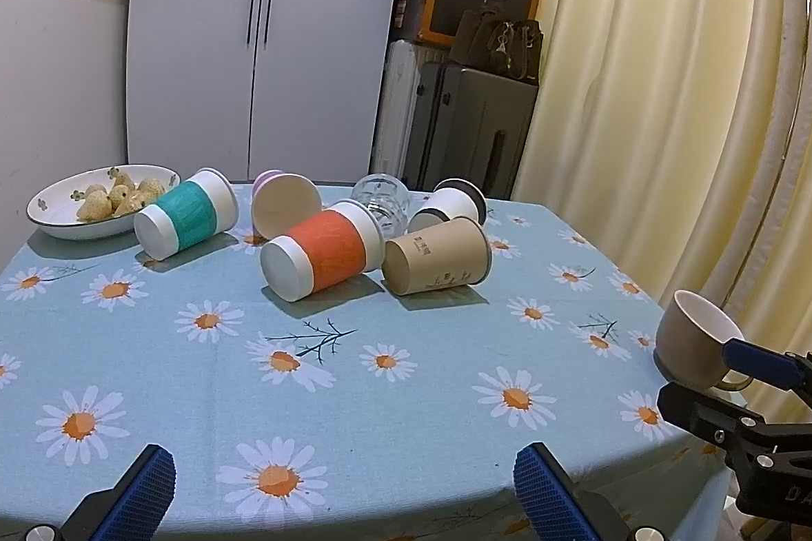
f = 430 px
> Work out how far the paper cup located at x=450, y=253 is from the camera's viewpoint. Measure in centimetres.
About 37.2 cm from the camera.
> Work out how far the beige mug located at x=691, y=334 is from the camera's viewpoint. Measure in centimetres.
About 30.6 cm from the camera.
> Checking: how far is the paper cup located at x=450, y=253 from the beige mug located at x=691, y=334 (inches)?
It comes to 9.9 in.
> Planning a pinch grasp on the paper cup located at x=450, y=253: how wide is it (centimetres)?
roughly 5.8 cm
